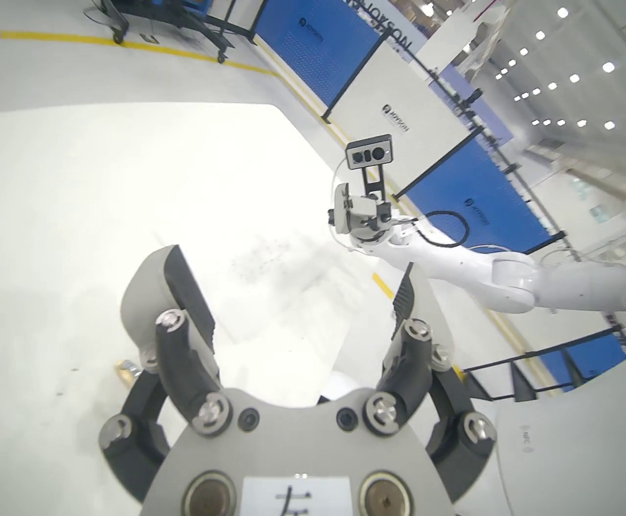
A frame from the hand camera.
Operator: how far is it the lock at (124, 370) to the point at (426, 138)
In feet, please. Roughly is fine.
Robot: 11 feet.
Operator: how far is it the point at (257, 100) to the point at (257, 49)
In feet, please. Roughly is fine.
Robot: 5 feet.
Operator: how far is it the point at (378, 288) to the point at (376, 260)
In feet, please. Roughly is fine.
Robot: 5 feet.
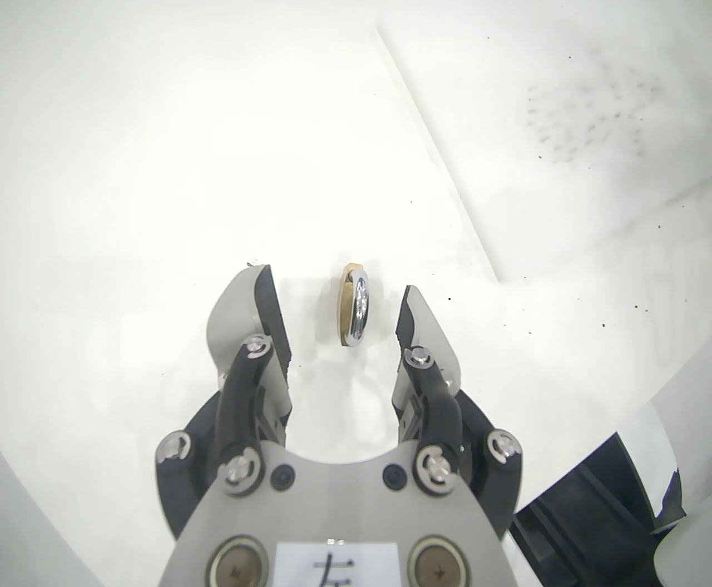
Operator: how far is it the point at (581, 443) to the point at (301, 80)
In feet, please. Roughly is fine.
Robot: 1 foot.
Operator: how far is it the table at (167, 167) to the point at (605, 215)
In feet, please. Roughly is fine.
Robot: 1 foot.
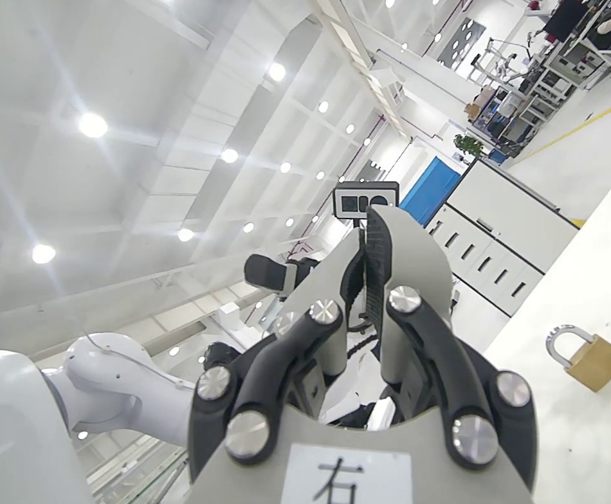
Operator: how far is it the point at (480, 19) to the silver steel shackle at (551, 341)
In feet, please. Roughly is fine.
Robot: 27 feet.
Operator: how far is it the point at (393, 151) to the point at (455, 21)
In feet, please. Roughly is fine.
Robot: 11 feet.
